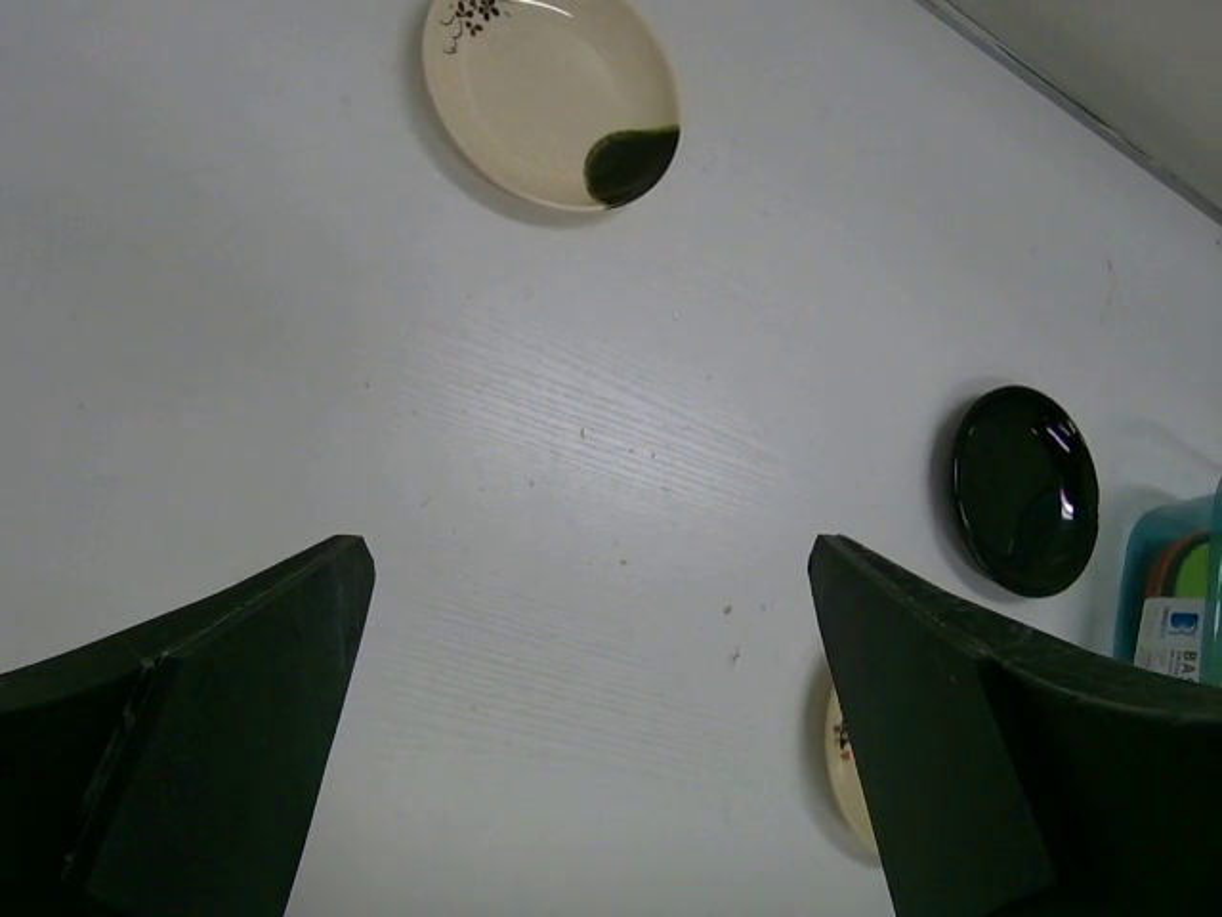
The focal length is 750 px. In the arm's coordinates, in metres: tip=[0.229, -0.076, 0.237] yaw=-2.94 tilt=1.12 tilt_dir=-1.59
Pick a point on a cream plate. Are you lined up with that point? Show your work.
Cream plate: at (554, 94)
Going straight down, the gripper lands at: (408, 584)
Gap right in the picture ≈ 0.066 m
Gap up in the picture ≈ 0.272 m
Picture right, in the arm's axes = (cos(yaw), sin(yaw)) = (cos(-2.94), sin(-2.94)) = (-0.980, -0.200)
Picture up, in the arm's axes = (-sin(yaw), cos(yaw)) = (0.200, -0.980)
Move = gap right · picture right + gap up · picture up = 0.066 · (-0.980, -0.200) + 0.272 · (0.200, -0.980) = (-0.010, -0.280) m
New position = tip + move = (0.229, -0.076) + (-0.010, -0.280) = (0.219, -0.356) m
Length of the move = √((-0.010)² + (-0.280)²) = 0.280 m
Lined up (within 0.02 m)? 0.280 ≥ 0.02, so no
